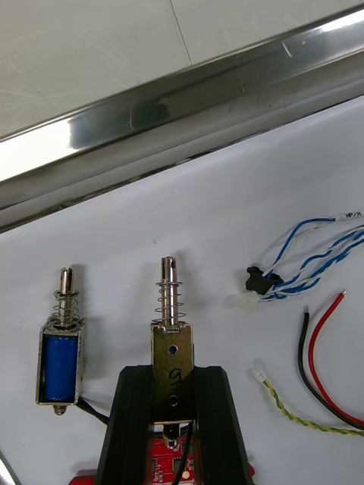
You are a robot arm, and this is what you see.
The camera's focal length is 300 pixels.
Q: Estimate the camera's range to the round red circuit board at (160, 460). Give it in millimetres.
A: 135 mm
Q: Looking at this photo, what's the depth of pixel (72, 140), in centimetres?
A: 8.2 cm
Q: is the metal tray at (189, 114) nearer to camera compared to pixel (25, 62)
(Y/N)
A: Y
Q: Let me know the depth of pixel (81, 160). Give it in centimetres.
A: 8.5 cm
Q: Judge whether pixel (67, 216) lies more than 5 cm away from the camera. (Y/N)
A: Y
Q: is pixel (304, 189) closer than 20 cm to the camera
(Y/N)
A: Y
